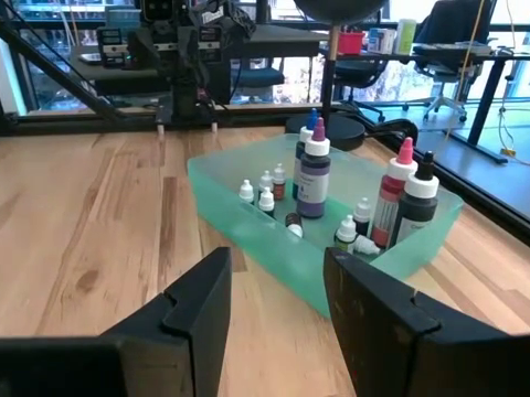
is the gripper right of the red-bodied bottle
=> no
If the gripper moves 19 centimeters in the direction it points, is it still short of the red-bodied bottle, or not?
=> yes
